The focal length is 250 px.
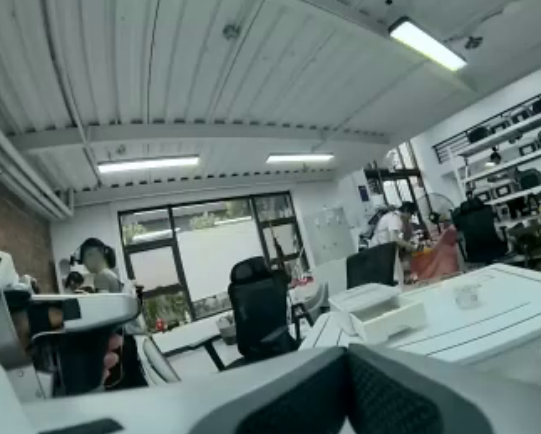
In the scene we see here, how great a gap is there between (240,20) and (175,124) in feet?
5.12

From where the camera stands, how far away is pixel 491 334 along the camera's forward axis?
35.6 cm

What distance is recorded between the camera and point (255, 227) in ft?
16.68

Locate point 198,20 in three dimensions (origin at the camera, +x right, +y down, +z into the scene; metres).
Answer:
(-0.629, -1.472, 1.706)

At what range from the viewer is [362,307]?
68.7cm

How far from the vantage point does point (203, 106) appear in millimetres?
2826

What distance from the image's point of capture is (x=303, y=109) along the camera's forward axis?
3.23 m

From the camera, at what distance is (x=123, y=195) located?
14.439 feet

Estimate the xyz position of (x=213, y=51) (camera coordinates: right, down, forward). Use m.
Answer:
(-0.563, -1.434, 2.055)

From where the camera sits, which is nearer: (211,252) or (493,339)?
(493,339)

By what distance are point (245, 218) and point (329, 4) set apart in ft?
13.08

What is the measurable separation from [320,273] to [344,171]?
9.746 ft

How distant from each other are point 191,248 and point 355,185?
3.45 metres

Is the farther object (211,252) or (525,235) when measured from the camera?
(211,252)

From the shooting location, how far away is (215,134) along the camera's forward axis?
315.8 cm

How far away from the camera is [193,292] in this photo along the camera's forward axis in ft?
15.14

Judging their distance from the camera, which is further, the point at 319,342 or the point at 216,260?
the point at 216,260
